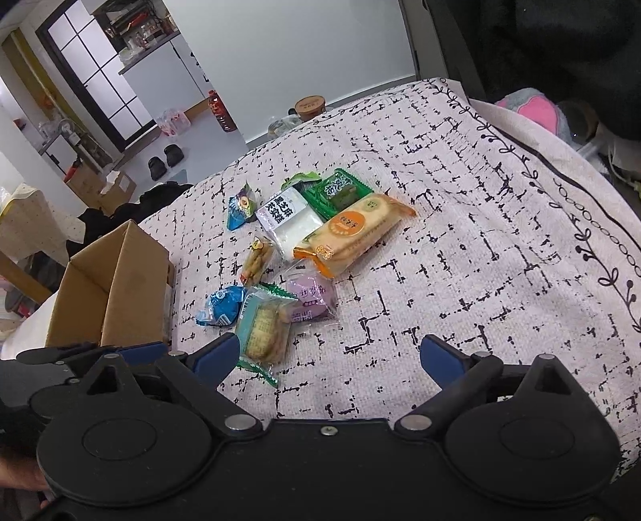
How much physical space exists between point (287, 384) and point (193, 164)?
168.9 centimetres

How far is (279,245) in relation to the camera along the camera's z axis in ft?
0.916

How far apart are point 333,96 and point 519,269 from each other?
1365 millimetres

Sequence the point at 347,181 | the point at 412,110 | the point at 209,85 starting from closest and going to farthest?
the point at 347,181
the point at 412,110
the point at 209,85

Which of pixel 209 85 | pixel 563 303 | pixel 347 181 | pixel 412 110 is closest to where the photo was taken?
pixel 563 303

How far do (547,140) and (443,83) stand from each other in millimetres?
197

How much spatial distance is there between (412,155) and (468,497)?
33.2cm

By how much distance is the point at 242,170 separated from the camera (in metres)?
0.429

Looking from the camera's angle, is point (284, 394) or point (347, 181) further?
point (347, 181)

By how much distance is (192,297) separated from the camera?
0.324 metres

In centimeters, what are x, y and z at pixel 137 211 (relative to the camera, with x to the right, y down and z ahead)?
(-77.3, -21.2, 101.1)

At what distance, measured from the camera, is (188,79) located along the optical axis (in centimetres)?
187.6

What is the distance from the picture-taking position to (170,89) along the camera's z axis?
1.883 meters

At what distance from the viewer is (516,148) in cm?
23.1

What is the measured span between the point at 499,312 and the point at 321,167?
26.0 centimetres

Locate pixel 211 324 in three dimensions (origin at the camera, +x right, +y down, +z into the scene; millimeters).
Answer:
(-112, 57, 263)

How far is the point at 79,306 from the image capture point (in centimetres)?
31.6

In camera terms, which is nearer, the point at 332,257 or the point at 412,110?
the point at 332,257

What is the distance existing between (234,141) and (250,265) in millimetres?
1508

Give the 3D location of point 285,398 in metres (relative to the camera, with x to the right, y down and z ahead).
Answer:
(-0.035, 0.103, 0.212)

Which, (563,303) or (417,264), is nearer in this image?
(563,303)

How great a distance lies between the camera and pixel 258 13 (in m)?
0.885

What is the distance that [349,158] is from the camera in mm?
325
